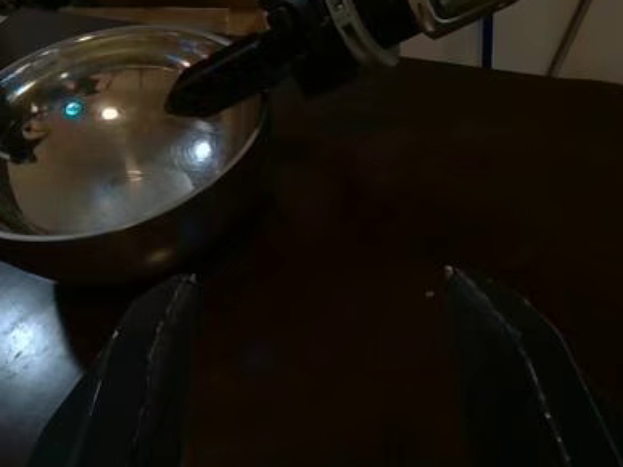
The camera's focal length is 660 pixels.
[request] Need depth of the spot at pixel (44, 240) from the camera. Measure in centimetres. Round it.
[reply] ~28 cm.
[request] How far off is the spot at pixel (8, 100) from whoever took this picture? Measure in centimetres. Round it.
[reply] ~37 cm.
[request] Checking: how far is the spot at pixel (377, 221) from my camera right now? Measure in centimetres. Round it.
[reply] ~36 cm.
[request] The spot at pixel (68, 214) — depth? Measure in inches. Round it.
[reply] ~14 in.
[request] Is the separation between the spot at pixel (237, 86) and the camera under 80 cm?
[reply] Yes.
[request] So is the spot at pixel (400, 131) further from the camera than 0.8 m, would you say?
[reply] No.
